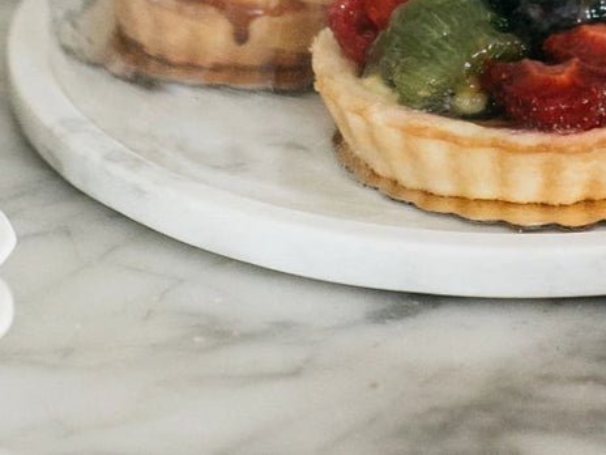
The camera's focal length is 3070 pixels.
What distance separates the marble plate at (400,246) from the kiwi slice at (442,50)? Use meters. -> 0.047 m
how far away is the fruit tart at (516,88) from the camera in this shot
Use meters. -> 0.706 m
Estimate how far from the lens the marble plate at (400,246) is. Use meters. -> 0.696 m
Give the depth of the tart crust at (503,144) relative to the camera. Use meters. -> 0.702 m
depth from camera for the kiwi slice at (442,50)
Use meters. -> 0.711 m
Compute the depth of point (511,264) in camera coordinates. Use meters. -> 0.696 m
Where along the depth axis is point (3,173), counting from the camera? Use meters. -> 0.748 m
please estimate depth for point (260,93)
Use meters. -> 0.748 m
